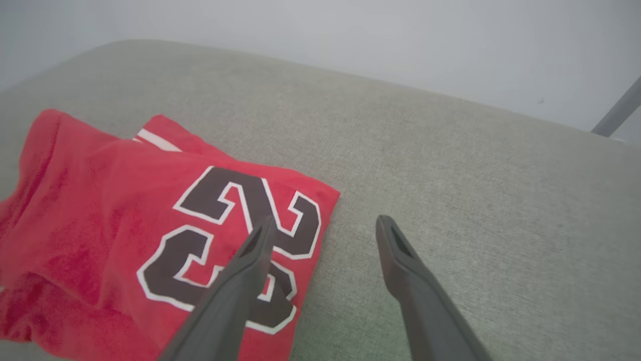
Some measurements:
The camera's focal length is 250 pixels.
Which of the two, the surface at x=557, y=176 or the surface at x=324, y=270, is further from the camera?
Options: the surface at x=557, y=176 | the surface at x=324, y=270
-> the surface at x=557, y=176
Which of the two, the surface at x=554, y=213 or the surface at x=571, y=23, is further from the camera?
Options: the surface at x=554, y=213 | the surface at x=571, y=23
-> the surface at x=571, y=23
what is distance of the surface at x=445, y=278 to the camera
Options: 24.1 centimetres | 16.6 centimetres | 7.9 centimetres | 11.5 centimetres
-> 16.6 centimetres
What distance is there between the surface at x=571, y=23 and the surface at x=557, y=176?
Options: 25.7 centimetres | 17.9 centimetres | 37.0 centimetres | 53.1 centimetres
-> 25.7 centimetres
